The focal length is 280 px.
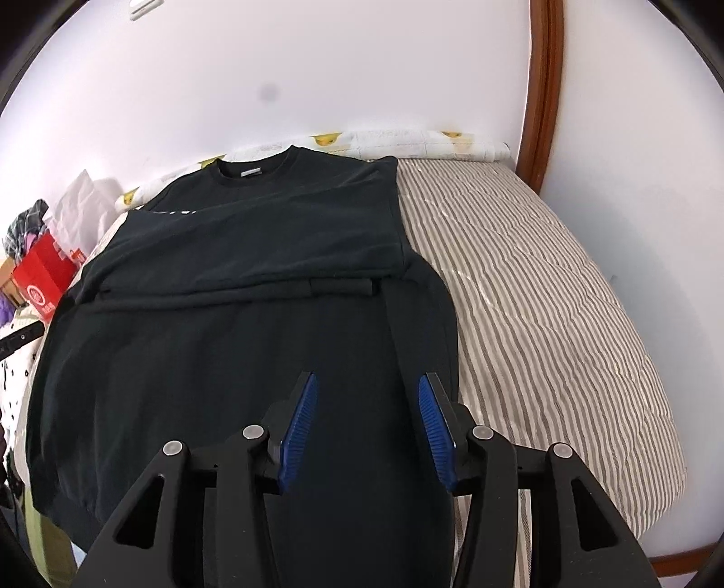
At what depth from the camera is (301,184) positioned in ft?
1.308

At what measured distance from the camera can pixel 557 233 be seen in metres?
0.331

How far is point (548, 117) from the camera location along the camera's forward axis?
414 millimetres

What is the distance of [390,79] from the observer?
43.3 cm

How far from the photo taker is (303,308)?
23.6 centimetres

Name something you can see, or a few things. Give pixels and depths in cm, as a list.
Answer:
- grey-and-white striped quilt (543,289): 25.9 cm

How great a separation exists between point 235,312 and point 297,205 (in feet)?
0.521

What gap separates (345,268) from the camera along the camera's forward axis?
24.7cm

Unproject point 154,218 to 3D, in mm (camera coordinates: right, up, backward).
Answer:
(-375, 150, -364)

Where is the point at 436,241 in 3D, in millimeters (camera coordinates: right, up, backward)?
(78, 74, -312)

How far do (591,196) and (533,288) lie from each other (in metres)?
0.359

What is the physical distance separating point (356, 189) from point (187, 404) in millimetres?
305

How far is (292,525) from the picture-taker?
0.120 meters

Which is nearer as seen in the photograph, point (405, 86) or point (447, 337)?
point (447, 337)

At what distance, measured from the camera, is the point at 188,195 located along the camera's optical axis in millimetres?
409

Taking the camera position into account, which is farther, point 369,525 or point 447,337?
point 447,337

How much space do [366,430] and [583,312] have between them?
25.5 centimetres
